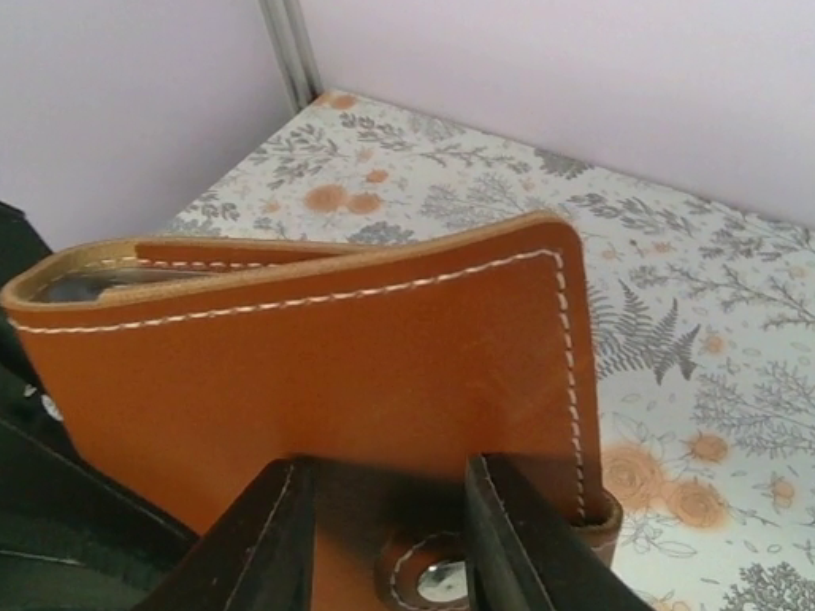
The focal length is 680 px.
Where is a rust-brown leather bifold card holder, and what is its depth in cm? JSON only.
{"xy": [233, 354], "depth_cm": 8.4}
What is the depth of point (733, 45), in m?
0.48
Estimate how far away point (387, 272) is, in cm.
7.7
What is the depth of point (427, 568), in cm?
9.7
